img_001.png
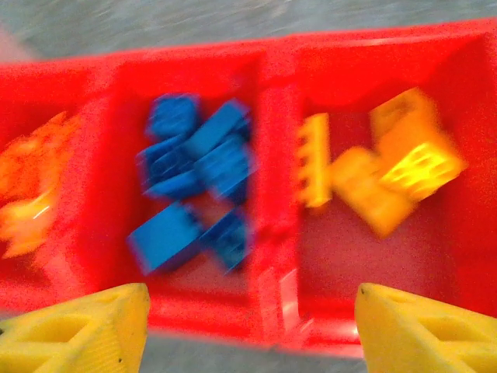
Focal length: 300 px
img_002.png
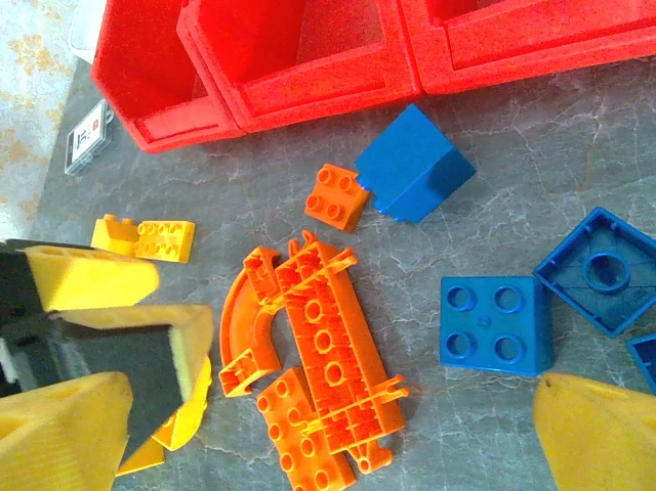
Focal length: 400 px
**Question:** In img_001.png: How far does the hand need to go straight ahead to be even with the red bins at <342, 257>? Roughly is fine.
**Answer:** 4 inches ahead.

